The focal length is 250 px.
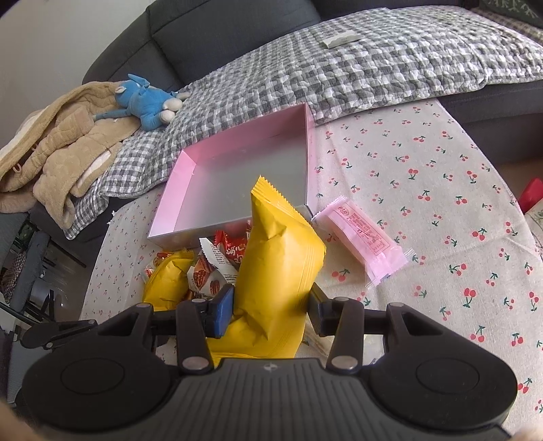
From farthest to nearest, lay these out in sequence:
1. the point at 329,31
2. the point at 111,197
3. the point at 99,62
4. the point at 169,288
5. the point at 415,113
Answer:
the point at 99,62, the point at 111,197, the point at 329,31, the point at 415,113, the point at 169,288

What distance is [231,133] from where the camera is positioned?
1.318ft

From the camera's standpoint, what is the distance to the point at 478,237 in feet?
0.595

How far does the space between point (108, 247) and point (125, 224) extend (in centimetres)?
7.3

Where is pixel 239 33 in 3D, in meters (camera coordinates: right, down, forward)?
(-0.099, -0.650, 0.643)

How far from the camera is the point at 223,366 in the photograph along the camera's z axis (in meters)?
0.055

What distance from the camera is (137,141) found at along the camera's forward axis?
667 millimetres

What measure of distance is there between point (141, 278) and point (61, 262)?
226.5cm

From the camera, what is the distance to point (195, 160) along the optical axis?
1.522 feet

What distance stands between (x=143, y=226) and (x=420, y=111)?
551 millimetres

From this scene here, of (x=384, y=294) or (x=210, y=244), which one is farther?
(x=210, y=244)

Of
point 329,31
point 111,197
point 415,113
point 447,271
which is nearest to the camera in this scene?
point 447,271

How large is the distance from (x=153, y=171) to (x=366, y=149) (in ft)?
1.467

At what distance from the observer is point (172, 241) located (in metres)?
0.341

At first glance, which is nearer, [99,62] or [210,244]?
[210,244]

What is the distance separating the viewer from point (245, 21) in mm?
614

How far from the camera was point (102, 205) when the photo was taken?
24.55 inches

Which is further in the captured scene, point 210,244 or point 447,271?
point 210,244

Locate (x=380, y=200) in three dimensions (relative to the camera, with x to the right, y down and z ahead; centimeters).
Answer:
(12.3, -3.3, 25.9)

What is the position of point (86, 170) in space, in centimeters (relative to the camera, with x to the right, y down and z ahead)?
(-60.5, -19.9, 65.8)

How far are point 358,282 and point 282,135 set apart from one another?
10.63 inches

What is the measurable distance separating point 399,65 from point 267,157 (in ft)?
0.890

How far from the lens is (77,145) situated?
678 millimetres
